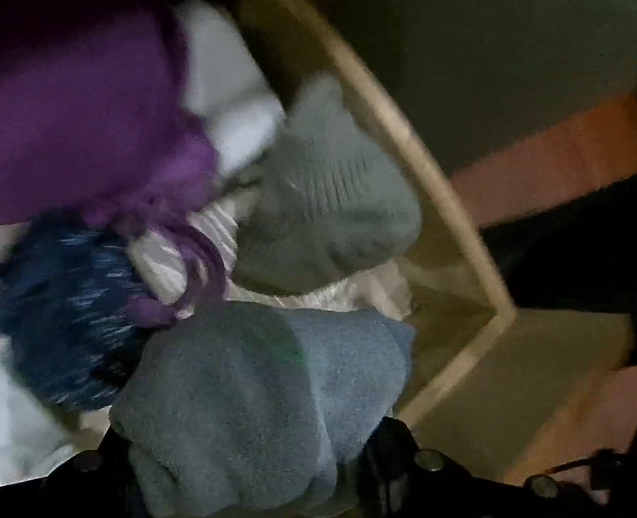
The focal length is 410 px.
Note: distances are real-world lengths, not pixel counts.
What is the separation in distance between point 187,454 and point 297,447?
0.073ft

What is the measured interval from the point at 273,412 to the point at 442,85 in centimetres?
23.2

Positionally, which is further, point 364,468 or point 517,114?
point 517,114

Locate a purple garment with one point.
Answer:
(59, 129)

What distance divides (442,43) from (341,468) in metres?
0.23

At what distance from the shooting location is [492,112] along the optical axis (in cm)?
21.7

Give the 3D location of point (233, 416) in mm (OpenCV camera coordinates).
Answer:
(-16, 31, 74)

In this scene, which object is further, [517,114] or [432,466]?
[517,114]

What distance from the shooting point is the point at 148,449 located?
0.07 metres

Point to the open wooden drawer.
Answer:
(453, 208)

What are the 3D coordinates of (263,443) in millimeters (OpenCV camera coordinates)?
(-10, 36, 73)

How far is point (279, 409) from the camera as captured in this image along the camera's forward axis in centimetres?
7.4

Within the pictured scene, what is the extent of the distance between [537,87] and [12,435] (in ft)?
1.03

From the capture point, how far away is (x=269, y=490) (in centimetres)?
7.2

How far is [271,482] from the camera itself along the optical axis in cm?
7.2

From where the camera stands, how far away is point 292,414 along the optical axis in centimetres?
7.4

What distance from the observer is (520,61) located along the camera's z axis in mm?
178

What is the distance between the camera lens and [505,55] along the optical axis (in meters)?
0.18
